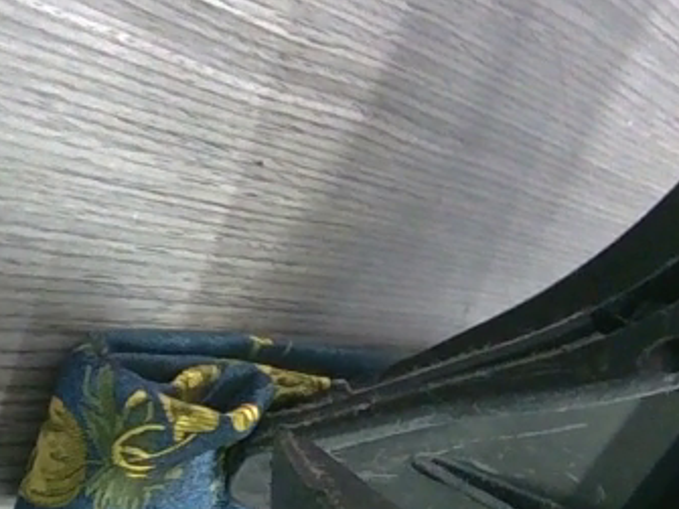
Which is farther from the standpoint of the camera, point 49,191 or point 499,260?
point 499,260

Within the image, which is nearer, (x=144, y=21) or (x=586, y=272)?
(x=144, y=21)

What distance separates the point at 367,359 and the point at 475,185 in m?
0.053

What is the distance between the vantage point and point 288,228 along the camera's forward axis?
0.598ft

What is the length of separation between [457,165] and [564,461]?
0.270ft

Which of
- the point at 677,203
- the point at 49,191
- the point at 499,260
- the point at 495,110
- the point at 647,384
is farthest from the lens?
the point at 499,260

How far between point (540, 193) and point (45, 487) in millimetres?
170

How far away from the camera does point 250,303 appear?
181 mm

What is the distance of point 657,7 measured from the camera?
0.896 ft

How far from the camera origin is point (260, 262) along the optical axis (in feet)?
0.588

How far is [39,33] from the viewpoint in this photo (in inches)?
4.88

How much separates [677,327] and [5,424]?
11.5 centimetres

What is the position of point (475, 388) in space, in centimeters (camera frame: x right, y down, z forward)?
(2.3, 2.4, 16.4)

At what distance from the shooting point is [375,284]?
214 mm

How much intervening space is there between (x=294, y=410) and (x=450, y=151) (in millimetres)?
79

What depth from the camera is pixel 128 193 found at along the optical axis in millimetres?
147

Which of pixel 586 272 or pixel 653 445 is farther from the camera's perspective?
pixel 586 272

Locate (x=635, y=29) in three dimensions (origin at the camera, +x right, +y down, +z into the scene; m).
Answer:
(0.078, -0.060, 0.268)

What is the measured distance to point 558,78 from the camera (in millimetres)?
245

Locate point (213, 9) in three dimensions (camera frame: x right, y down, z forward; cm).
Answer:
(-2.1, -4.0, 14.8)

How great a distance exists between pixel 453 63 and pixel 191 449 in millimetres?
108

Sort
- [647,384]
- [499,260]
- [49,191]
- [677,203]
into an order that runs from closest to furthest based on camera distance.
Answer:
1. [49,191]
2. [647,384]
3. [677,203]
4. [499,260]

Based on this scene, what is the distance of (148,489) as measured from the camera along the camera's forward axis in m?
0.143
